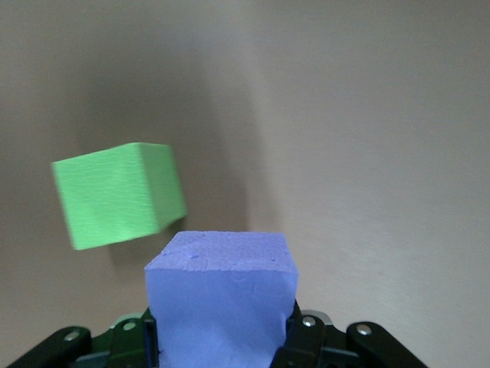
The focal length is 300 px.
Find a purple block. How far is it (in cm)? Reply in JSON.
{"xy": [222, 287], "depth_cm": 10.9}
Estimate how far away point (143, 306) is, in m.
0.255
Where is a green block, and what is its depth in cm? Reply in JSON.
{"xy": [121, 195], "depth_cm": 19.3}
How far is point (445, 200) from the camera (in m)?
0.226
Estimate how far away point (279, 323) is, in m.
0.112
